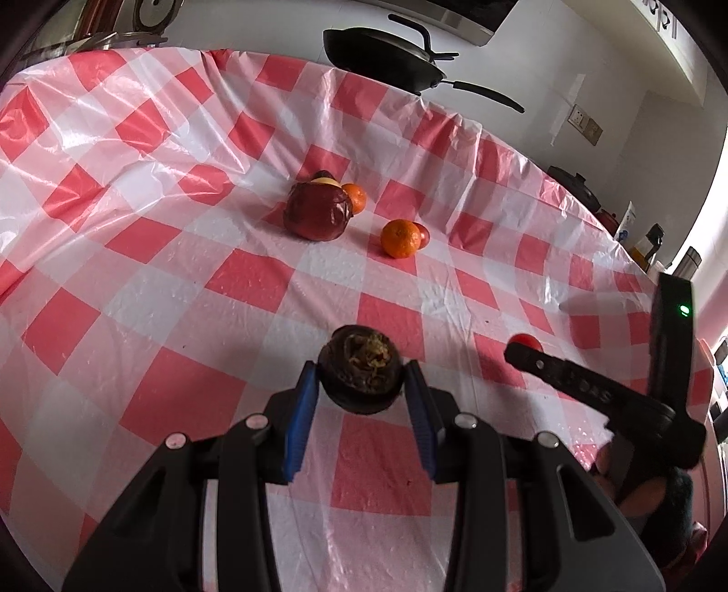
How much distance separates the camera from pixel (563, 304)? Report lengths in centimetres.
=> ~36cm
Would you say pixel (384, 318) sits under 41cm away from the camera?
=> Yes
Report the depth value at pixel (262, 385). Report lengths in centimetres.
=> ~14cm
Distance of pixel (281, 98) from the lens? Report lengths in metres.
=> ~0.27m
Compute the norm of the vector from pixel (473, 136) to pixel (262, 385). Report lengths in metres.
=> ~0.35m
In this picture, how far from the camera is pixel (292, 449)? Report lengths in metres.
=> ~0.07m
